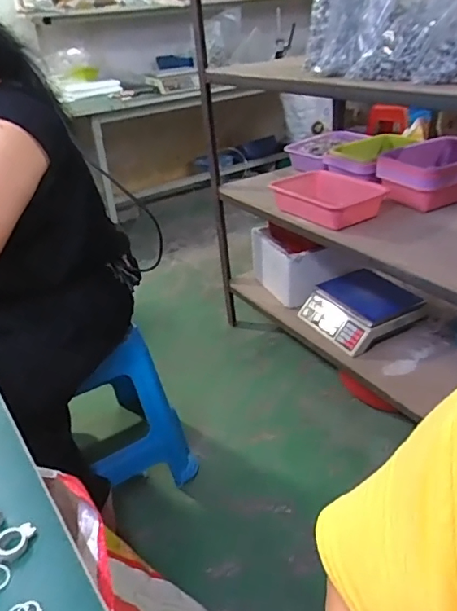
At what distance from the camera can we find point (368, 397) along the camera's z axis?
4.452 feet

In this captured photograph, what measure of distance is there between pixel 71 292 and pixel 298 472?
773mm

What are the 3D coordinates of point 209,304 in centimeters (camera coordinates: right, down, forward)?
(-7.9, -0.5, 196.2)

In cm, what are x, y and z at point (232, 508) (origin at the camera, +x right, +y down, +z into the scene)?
(1.1, 51.9, 121.8)

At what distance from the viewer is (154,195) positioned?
2771mm

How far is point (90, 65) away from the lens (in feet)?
8.302

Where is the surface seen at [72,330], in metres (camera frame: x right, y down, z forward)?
(-0.325, 0.052, 0.995)

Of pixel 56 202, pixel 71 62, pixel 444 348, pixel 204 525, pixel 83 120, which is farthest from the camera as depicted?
pixel 71 62

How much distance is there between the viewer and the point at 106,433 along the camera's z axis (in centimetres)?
148.7

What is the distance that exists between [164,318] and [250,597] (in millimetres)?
1063

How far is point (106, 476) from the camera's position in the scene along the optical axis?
44.85 inches

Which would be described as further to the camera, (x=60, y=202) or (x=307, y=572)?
(x=307, y=572)

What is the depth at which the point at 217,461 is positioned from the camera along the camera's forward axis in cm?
134.4

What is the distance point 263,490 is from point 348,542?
40.30 inches

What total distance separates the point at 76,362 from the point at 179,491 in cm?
47.8

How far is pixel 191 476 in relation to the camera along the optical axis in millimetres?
1302

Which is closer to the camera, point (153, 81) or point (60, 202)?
point (60, 202)

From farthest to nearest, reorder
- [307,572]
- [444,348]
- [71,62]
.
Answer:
1. [71,62]
2. [444,348]
3. [307,572]

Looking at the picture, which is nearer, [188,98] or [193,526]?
[193,526]

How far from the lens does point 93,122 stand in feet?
7.260

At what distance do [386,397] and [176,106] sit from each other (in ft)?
5.888

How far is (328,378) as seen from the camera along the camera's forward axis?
1.555 meters

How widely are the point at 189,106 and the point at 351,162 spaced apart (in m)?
1.315
